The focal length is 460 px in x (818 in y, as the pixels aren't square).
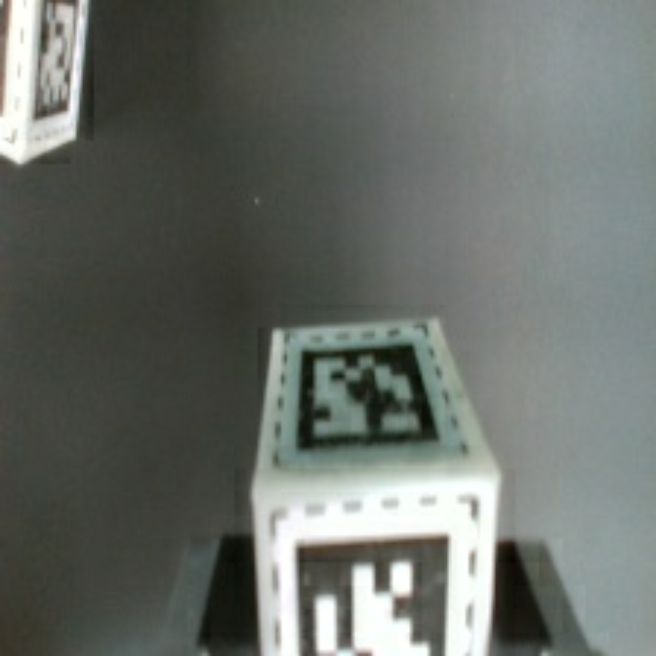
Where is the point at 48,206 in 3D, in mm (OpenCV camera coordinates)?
(-89, -21, 146)

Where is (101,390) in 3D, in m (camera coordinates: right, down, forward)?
(-0.079, 0.013, 0.158)

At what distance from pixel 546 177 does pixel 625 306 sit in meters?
0.04

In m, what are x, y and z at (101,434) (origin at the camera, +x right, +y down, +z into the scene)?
(-0.080, 0.022, 0.161)

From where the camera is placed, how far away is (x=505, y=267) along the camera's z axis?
0.530 feet

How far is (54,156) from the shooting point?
143mm

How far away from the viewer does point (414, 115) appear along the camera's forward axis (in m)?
0.15

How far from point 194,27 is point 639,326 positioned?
0.17 meters

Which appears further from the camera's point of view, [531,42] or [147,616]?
[147,616]

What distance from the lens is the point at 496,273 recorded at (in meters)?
0.16

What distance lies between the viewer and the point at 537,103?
0.499 feet

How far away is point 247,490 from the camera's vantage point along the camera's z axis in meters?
0.17

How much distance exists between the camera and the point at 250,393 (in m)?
0.16

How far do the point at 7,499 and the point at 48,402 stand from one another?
27 millimetres

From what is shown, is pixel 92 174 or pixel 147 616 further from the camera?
pixel 147 616

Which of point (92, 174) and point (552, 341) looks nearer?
point (92, 174)

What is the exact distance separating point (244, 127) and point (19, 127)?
2.34 inches

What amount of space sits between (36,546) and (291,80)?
13.0cm

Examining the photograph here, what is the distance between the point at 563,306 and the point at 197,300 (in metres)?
0.13

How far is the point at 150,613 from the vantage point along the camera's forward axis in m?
0.17

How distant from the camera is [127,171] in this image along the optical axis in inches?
5.74
